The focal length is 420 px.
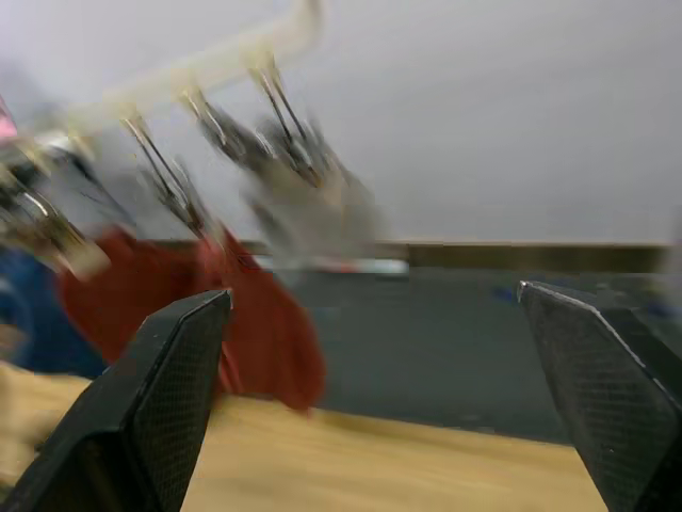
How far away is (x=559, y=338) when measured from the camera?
0.086 meters

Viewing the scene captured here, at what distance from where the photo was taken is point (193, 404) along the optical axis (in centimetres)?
7.5

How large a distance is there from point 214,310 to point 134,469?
0.117 feet

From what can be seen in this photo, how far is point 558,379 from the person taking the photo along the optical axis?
0.285 feet

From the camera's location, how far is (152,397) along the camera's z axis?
0.062 m

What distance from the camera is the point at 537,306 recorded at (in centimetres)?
9.4

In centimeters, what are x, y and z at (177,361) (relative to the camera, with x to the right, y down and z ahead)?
(-2.8, 1.8, 7.0)

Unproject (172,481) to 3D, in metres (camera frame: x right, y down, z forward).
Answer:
(-0.028, 0.037, 0.067)

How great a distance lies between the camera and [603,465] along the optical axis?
0.234ft

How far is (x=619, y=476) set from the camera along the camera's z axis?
0.222ft

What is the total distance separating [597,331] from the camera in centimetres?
7.3

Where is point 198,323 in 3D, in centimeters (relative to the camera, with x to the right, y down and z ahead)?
(-2.8, 1.3, 8.1)

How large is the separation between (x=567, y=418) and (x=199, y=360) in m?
0.074

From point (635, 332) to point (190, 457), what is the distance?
0.079 meters

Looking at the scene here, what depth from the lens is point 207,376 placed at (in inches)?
3.21

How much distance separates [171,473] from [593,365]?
7.5 centimetres
